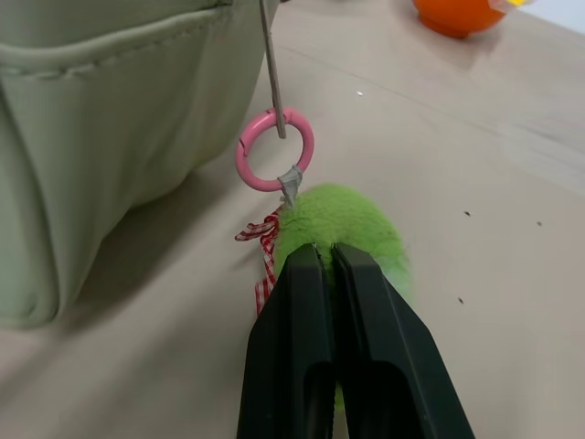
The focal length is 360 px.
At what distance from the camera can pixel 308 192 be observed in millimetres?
116

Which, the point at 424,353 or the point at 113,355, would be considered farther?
the point at 113,355

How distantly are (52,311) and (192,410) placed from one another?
49 mm

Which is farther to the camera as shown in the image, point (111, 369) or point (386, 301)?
point (111, 369)

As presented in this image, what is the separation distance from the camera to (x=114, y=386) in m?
0.097

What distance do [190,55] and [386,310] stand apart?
0.235 feet

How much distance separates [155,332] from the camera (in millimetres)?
109

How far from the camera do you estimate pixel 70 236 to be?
0.264 feet

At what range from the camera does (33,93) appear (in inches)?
2.37

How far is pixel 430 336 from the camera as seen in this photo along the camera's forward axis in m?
0.067

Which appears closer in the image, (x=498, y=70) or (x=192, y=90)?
(x=192, y=90)

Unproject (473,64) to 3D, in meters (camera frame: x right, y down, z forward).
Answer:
(0.166, -0.140, 0.321)

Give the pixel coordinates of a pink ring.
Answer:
[274, 149]

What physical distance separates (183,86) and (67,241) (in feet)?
0.150

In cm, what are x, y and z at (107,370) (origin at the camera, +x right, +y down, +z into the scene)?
(-5.0, 4.2, 9.9)

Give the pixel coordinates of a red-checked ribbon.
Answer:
[264,251]

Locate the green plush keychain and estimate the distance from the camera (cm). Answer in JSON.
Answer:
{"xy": [343, 228], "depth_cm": 10.7}

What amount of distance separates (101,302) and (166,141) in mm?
55

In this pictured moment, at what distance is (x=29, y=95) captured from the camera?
60mm

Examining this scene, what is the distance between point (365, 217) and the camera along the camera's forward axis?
11.3 cm
